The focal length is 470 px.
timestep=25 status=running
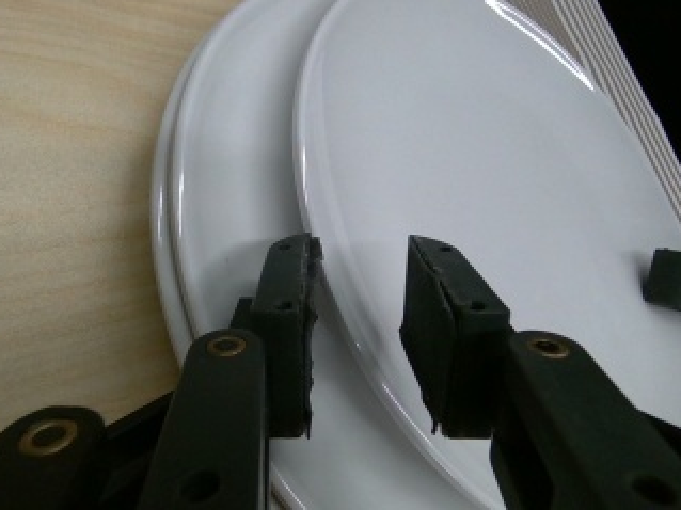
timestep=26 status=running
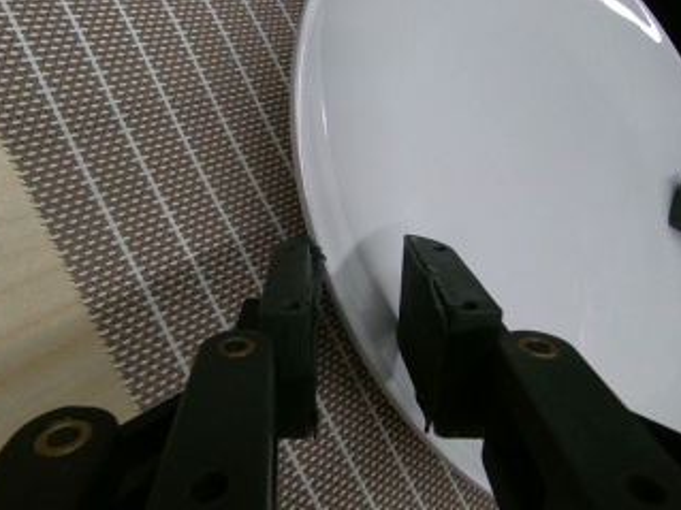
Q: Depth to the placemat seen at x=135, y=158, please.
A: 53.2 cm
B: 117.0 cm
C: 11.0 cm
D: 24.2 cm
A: C
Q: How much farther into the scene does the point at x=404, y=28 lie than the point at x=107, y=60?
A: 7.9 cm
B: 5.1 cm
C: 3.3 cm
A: C
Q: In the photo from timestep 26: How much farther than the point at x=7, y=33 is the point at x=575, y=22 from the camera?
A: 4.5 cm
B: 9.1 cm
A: B
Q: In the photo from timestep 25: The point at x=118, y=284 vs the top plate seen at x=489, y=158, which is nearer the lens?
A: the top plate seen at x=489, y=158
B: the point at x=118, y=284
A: B
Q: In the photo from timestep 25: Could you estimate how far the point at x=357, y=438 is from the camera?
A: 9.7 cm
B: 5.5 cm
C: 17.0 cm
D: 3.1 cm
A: A
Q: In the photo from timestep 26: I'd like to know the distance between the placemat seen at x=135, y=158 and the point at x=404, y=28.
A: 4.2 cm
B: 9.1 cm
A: B
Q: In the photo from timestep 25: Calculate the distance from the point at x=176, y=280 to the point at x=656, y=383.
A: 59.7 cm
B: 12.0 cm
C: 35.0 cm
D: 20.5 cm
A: D
